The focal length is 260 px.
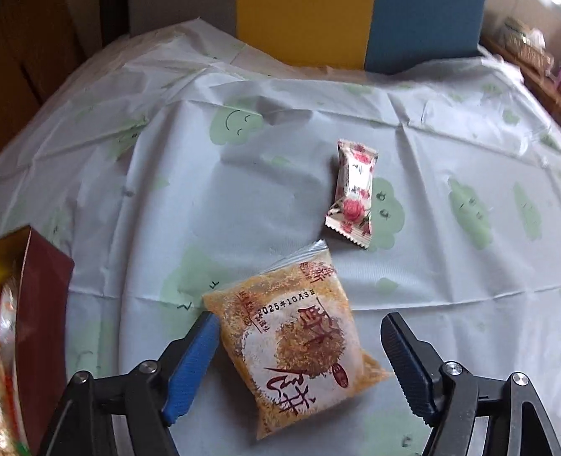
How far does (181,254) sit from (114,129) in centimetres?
19.2

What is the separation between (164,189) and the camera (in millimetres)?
157

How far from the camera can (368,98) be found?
0.231 meters

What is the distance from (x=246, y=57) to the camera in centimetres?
52.4

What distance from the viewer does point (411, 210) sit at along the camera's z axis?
168 mm

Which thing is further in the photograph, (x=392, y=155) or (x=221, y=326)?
(x=392, y=155)

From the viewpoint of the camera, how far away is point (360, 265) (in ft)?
0.487

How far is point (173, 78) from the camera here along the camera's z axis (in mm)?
293

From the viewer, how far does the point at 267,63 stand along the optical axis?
55.4 cm

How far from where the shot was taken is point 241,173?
0.180 m

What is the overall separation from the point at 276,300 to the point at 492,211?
0.201 m

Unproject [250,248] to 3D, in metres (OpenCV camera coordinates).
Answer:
(-0.018, 0.012, 0.153)

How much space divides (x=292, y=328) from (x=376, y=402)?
0.218 feet

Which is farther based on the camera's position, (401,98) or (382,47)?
(382,47)

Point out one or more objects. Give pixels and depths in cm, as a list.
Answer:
- tablecloth (448,287): 13.9 cm

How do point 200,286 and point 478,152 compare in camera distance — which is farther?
point 478,152

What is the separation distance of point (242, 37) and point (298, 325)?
0.769 m

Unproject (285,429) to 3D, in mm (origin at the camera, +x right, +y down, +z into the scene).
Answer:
(1, 103, 103)
